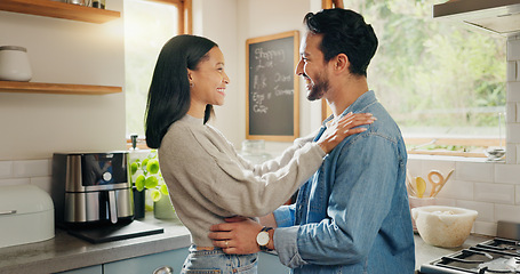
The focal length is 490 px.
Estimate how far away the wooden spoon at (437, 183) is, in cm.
235.5
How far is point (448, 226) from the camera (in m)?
2.03
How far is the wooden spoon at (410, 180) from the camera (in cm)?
244.3
